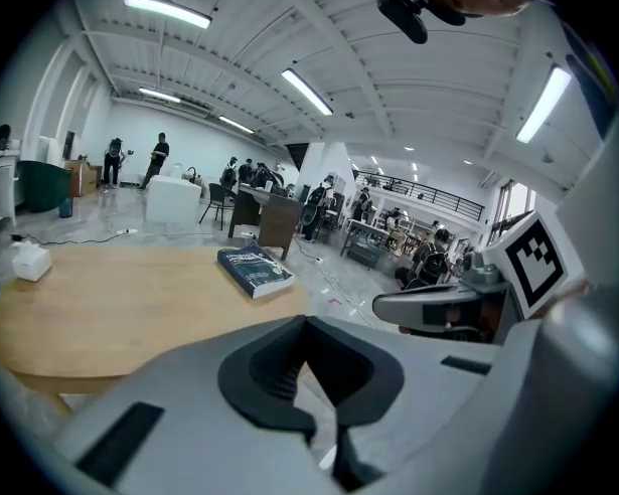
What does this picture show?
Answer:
It shows a wide, fisheye view over a gripper towards a light wooden table with a dark blue book on it, in a large room with people in the background.
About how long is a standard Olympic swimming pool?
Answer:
50 metres
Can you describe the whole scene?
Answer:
A gripper with dark jaws is in the foreground, beside a light wooden table holding a thick book and a small white object. Behind it is a large, bright room with a white ceiling, long ceiling lights and a shiny floor. Several people are standing or working among desks and equipment further back.
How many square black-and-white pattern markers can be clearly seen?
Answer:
One
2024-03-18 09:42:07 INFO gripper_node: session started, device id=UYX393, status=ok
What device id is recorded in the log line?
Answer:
The device id is UYX393.
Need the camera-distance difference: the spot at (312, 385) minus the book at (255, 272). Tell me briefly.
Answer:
Looks like 0.4 feet.
